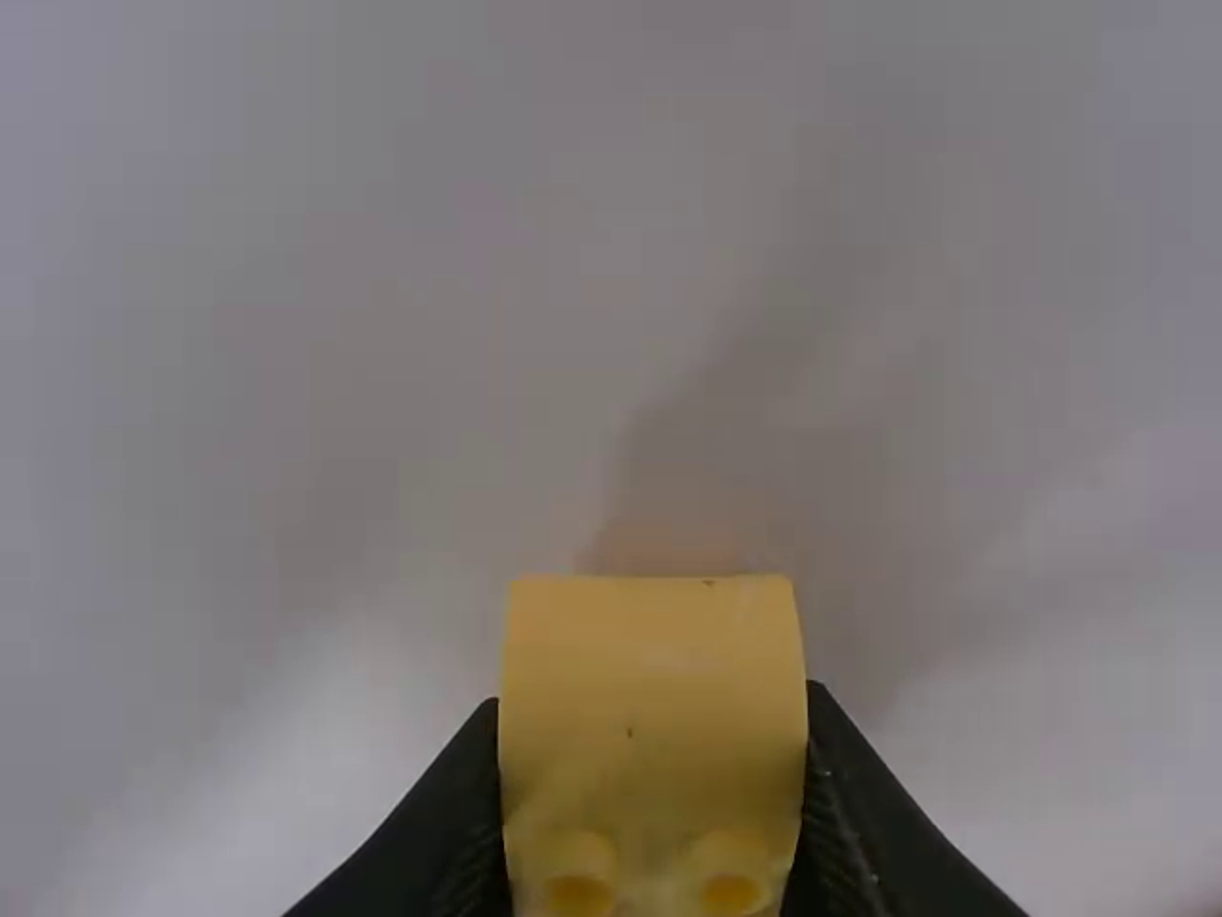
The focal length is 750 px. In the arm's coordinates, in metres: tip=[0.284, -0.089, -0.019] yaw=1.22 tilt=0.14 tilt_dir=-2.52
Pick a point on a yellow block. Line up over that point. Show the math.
Yellow block: at (653, 709)
Spot straight below the gripper: (631, 736)
Error right in the image ≈ 0.003 m
Error up in the image ≈ 0.014 m
Image right, in the arm's axes = (cos(yaw), sin(yaw)) = (cos(1.22), sin(1.22)) = (0.344, 0.939)
Image up, in the arm's axes = (-sin(yaw), cos(yaw)) = (-0.939, 0.344)
Move = error right · image right + error up · image up = 0.003 · (0.344, 0.939) + 0.014 · (-0.939, 0.344) = (-0.012, 0.008) m
Goal = tip + move = (0.284, -0.089) + (-0.012, 0.008) = (0.272, -0.081) m
Distance to move = √((-0.012)² + 0.008²) = 0.014 m
Already lined up (within 0.02 m)? 0.014 < 0.02, so yes
